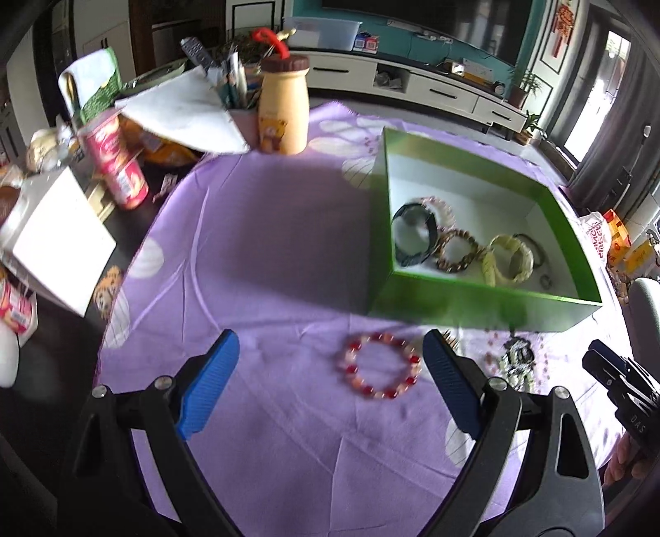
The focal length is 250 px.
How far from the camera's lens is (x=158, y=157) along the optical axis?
0.253m

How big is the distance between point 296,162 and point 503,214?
1.024 ft

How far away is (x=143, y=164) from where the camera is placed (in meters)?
0.294

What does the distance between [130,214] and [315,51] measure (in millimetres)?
1627

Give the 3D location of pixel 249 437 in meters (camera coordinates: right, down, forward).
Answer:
(-0.057, 0.125, 0.142)

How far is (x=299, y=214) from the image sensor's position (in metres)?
0.265

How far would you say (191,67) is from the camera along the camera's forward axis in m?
0.288

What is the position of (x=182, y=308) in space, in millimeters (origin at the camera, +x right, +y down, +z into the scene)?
(-128, 40, 190)

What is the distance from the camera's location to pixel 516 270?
0.231 metres

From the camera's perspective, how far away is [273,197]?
0.276m

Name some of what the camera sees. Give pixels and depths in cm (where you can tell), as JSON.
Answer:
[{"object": "red bead bracelet", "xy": [380, 365]}, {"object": "red can", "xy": [120, 165]}, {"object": "green box", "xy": [474, 299], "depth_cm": 16.2}, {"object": "black band", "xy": [412, 235]}, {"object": "cream bangle", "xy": [509, 262]}, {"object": "brown cap", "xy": [284, 65], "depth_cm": 22.9}]

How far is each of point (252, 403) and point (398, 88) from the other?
1985 millimetres

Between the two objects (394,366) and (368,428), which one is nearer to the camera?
(368,428)

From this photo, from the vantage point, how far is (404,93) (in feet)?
4.831

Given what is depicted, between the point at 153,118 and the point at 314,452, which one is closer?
the point at 314,452

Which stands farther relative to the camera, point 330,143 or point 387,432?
point 330,143

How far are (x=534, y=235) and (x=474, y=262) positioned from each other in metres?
0.167

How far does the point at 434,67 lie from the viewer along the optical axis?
1.389m
